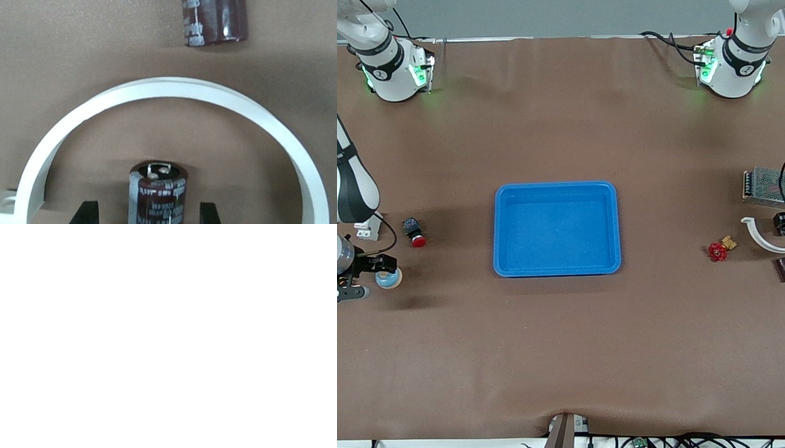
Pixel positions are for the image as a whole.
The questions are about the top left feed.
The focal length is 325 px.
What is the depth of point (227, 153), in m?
0.18
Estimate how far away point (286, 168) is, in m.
0.18
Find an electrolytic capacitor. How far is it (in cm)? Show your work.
Pixel: (158, 211)
Edges: (128, 210), (183, 215)
Apparent span = √((183 − 128)² + (215 − 210)²) = 55 px
Real span ≈ 2.8 cm
Distance from the camera = focal length × real span / apparent span = 325 × 2.8 / 55 = 16.5 cm
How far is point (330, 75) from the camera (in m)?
0.17
